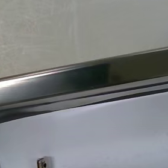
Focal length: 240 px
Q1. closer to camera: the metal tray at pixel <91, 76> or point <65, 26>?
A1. the metal tray at pixel <91, 76>

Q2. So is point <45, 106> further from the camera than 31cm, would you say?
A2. no

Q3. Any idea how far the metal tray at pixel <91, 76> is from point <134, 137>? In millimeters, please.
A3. 53mm

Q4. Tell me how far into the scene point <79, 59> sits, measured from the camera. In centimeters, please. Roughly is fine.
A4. 13cm

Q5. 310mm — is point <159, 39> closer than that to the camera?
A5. yes

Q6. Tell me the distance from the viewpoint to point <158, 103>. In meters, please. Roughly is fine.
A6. 0.13m

